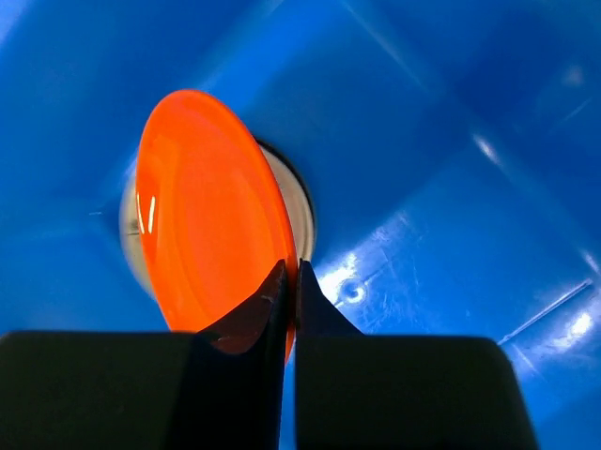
How far from the orange plate at pixel (202, 206) is the blue plastic bin at pixel (451, 141)?
=> 183 mm
More than 150 mm between the camera and the blue plastic bin at pixel (451, 141)?
=> yes
What distance separates the orange plate at pixel (202, 206) from the camera?
=> 205 mm
